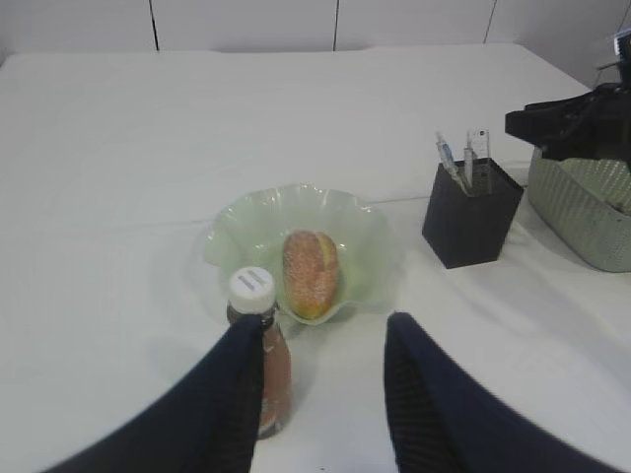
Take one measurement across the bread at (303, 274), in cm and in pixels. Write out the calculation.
Physical size ≈ 5.7 cm
Endpoints: (283, 274), (337, 274)
Apparent size = 337 - 283 = 54 px
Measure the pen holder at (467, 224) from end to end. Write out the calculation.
Physical size ≈ 13.3 cm
Endpoints: (458, 266), (485, 159)
Apparent size = √((485 - 458)² + (266 - 159)²) = 110 px
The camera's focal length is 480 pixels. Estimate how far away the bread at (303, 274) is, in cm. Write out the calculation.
Depth = focal length · physical size / apparent size = 480 · 5.7 / 54 = 50.7 cm
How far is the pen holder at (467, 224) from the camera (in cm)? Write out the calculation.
Depth = focal length · physical size / apparent size = 480 · 13.3 / 110 = 58.0 cm
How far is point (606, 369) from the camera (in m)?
0.490
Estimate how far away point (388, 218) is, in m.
0.667
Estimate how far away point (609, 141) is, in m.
0.395
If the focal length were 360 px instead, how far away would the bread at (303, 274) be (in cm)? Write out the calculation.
Depth = focal length · physical size / apparent size = 360 · 5.7 / 54 = 38.0 cm
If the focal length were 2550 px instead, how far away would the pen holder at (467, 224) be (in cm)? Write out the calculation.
Depth = focal length · physical size / apparent size = 2550 · 13.3 / 110 = 308.3 cm
